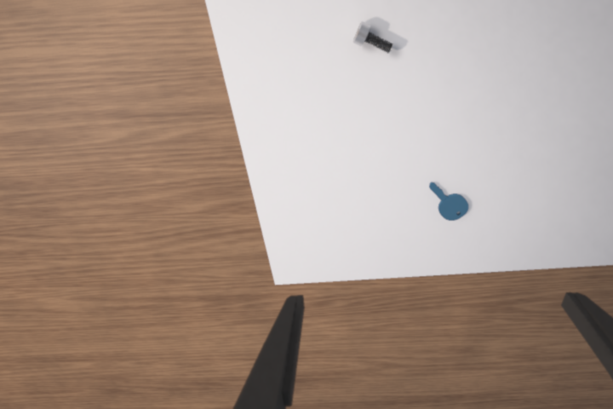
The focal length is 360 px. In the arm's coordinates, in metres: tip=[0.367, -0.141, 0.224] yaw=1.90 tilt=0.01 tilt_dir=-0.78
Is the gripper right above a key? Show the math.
Key: at (449, 204)
Spot straight below the gripper: (378, 97)
Error right in the image ≈ 0.069 m
Error up in the image ≈ -0.095 m
Image right, in the arm's axes = (cos(yaw), sin(yaw)) = (cos(1.90), sin(1.90)) = (-0.323, 0.946)
Image up, in the arm's axes = (-sin(yaw), cos(yaw)) = (-0.946, -0.323)
Move = error right × image right + error up × image up = 0.069 × (-0.323, 0.946) + (-0.095) × (-0.946, -0.323) = (0.068, 0.096) m
New position = tip + move = (0.367, -0.141) + (0.068, 0.096) = (0.435, -0.045) m
Length of the move = √(0.068² + 0.096²) = 0.118 m
Lined up (within 0.02 m)? 0.118 ≥ 0.02, so no
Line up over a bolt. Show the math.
Bolt: at (371, 38)
Spot straight below the gripper: (378, 97)
Error right in the image ≈ -0.007 m
Error up in the image ≈ 0.044 m
Image right, in the arm's axes = (cos(yaw), sin(yaw)) = (cos(1.90), sin(1.90)) = (-0.323, 0.946)
Image up, in the arm's axes = (-sin(yaw), cos(yaw)) = (-0.946, -0.323)
Move = error right × image right + error up × image up = -0.007 × (-0.323, 0.946) + 0.044 × (-0.946, -0.323) = (-0.039, -0.021) m
New position = tip + move = (0.367, -0.141) + (-0.039, -0.021) = (0.328, -0.162) m
Length of the move = √((-0.039)² + (-0.021)²) = 0.044 m
Lined up already (within 0.02 m)? 0.044 ≥ 0.02, so no
